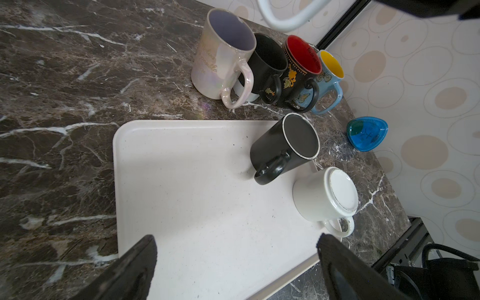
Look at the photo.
**When handing tools across in bottom-to-top image order, which of the black mug near (285, 148) or the smaller white mug near (326, 194) passes over last?
[A] the black mug [B] the smaller white mug**
[A] the black mug

**If fog creeps into the image from the bottom edge, which of the smaller white mug near (326, 194) or the black mug near (285, 148) is swallowed first?
[A] the black mug [B] the smaller white mug**
[B] the smaller white mug

